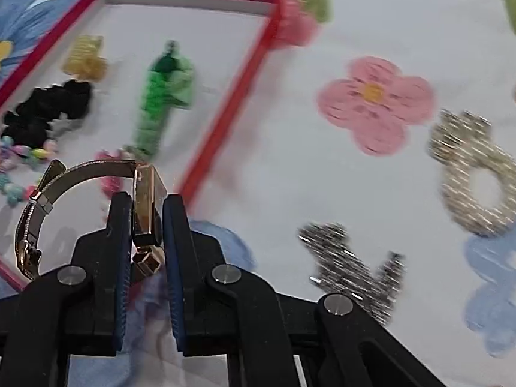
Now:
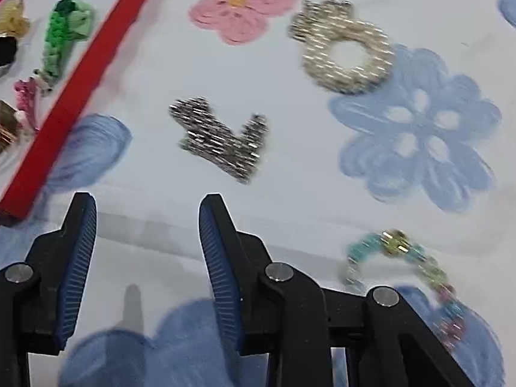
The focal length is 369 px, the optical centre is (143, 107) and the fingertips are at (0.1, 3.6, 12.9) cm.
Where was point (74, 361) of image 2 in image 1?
out of view
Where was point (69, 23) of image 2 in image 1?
[169, 86]
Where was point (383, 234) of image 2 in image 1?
out of view
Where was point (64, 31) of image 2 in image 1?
[163, 97]
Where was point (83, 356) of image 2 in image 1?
out of view
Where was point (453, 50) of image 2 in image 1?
out of view
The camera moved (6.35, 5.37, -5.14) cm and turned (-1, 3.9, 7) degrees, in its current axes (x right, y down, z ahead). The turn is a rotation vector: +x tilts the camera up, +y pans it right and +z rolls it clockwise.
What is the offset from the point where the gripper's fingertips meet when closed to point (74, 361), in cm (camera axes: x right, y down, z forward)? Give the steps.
Same point in image 1: out of view, so can't triangulate
Depth by eye ≈ 14.0 cm
Right of the camera ≈ -3.2 cm
Down from the camera ≈ 11.8 cm
From the fingertips = (right, down, depth) - fingertips = (-3.2, 11.8, 14.0) - (0.1, 3.6, 12.9) = (-3.3, 8.2, 1.1) cm
Between the fingers? no
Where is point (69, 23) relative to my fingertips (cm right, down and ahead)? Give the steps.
Same point in image 1: (169, 86)
Lens distortion: small
With the camera's turn undone = (169, 86) rotated by (1, -3.9, -7) degrees = (141, 78)
Parallax in x = 141 - 69 = 72 px
Pixels from centre = 141 - 143 = -2 px
Depth = (focal length · move right - pixels from centre · move ahead) / parallax = (369 · 6.35 - (-2) · (-5.14)) / 72 = (2343.15 - 10.28) / 72 = 2332.87 / 72 = 32.4 cm
Right of the camera ≈ -6.7 cm
Down from the camera ≈ -7.7 cm
From the fingertips = (right, down, depth) - fingertips = (-6.7, -7.7, 32.4) - (0.1, 3.6, 12.9) = (-6.8, -11.3, 19.5) cm
Between the fingers? no
